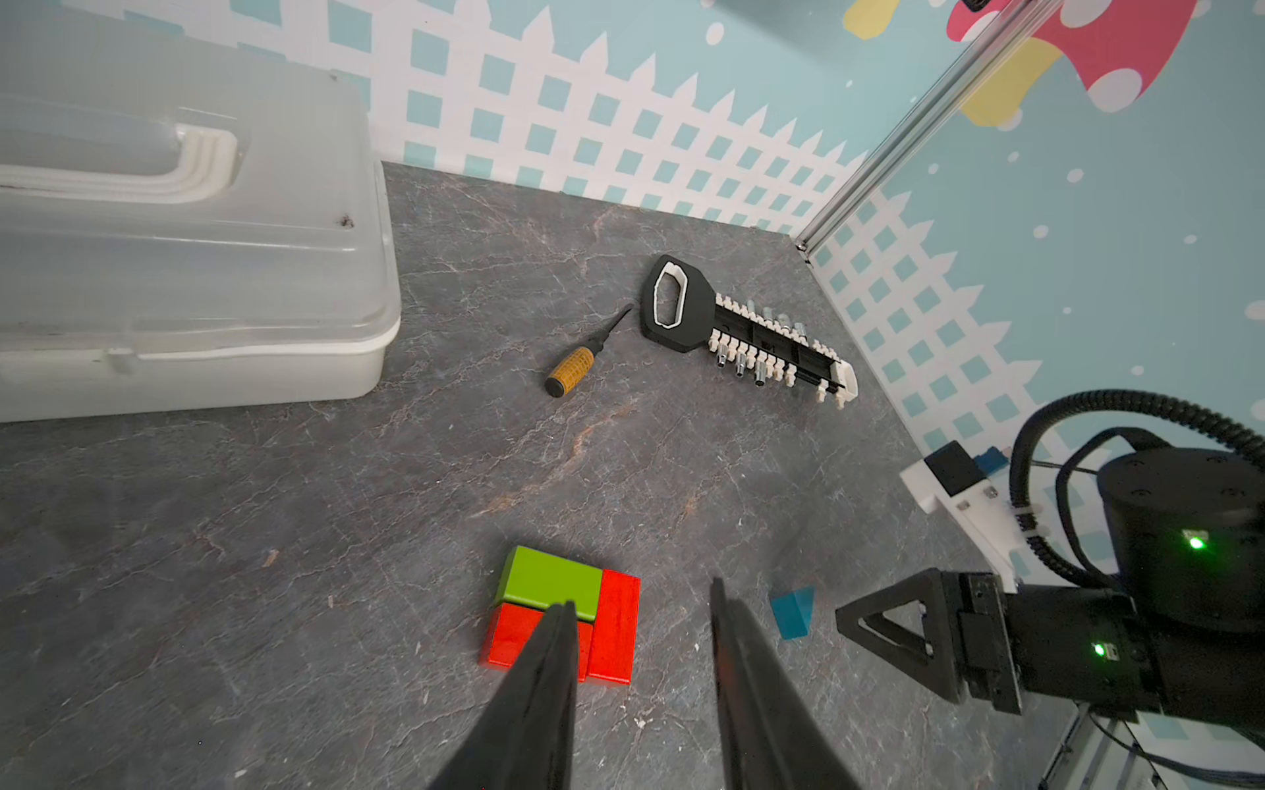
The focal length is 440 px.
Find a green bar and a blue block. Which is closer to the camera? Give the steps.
Green bar: at (542, 580), depth ≈ 27.5 cm
Blue block: at (792, 607), depth ≈ 37.0 cm
Depths: 27.5 < 37.0
Closer: green bar
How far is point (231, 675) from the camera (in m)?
0.215
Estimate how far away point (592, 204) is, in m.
0.549
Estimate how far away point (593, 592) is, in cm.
28.6
